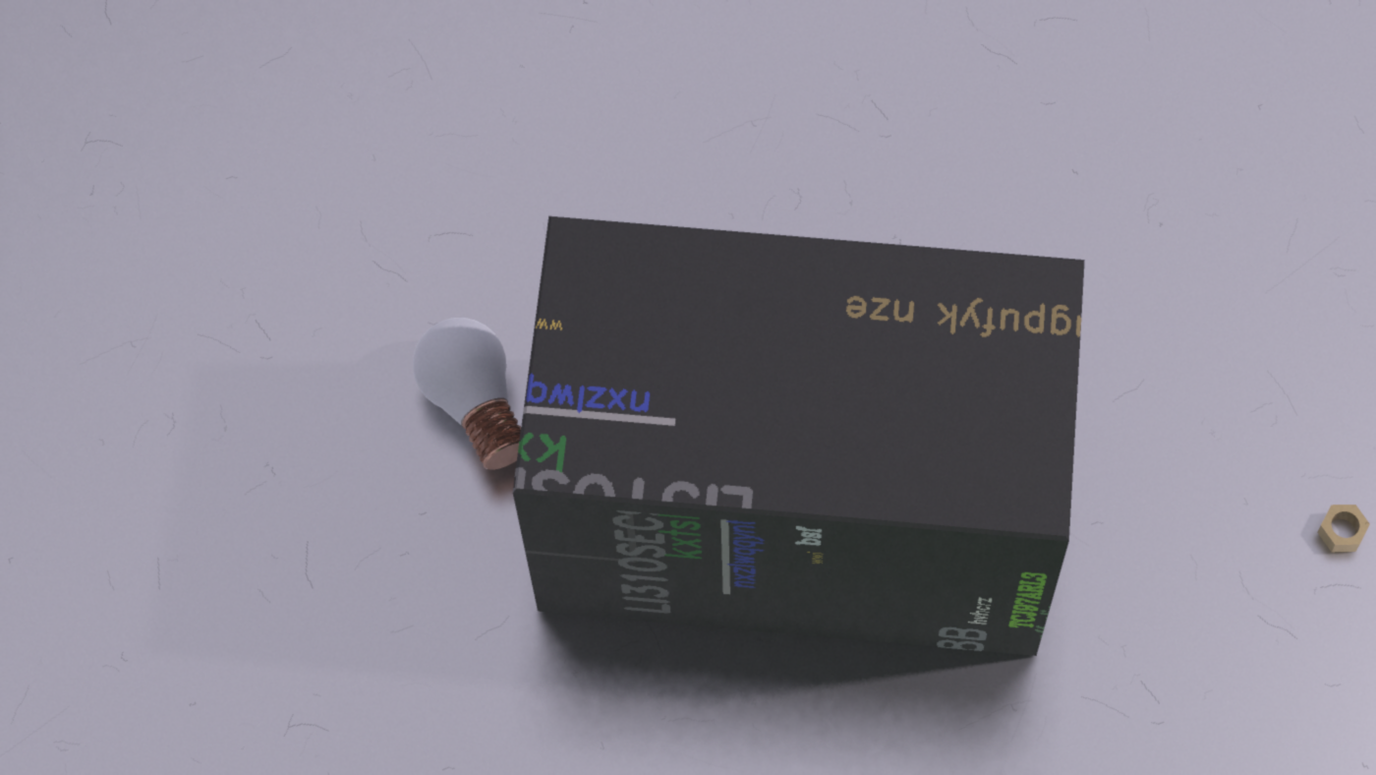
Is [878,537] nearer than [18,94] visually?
Yes

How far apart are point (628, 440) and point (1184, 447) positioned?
0.150 meters

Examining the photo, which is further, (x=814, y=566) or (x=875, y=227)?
(x=875, y=227)

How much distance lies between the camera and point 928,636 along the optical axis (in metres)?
0.672

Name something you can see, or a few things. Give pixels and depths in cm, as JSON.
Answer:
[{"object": "bulb", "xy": [470, 386], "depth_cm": 68.6}]

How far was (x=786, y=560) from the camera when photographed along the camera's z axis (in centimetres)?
63.4

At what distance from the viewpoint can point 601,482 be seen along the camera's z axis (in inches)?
24.13

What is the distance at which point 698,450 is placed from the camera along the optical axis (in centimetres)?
61.5

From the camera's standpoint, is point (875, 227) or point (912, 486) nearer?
point (912, 486)

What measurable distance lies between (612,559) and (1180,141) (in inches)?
7.24

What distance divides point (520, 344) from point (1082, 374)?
131mm

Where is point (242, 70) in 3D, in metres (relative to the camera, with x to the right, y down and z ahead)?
(-0.109, -0.077, 0.739)

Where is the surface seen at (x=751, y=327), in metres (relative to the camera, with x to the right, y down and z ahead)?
(0.013, -0.012, 0.625)

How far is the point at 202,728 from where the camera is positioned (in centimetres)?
67.6

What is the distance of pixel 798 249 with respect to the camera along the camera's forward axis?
0.632 metres

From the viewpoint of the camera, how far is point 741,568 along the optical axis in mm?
642

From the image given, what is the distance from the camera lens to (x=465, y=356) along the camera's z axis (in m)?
0.686

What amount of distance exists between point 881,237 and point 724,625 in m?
0.104
